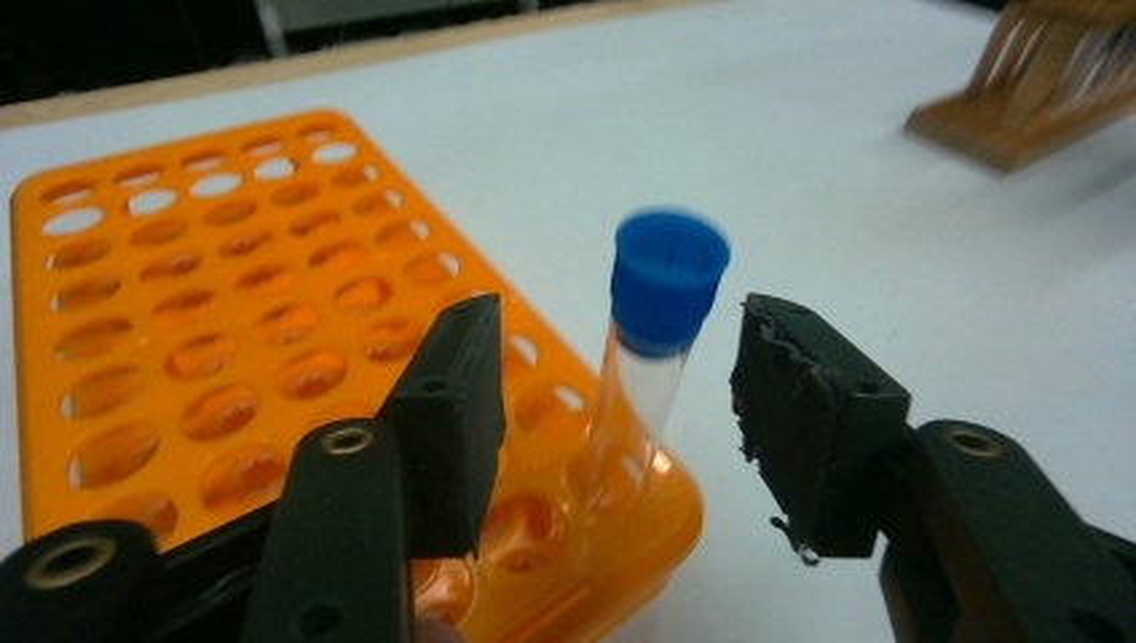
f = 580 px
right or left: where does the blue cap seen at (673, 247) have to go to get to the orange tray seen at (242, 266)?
Left.

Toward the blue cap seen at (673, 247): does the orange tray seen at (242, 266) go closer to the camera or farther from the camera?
Closer.

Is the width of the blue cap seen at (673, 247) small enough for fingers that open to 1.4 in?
Yes.

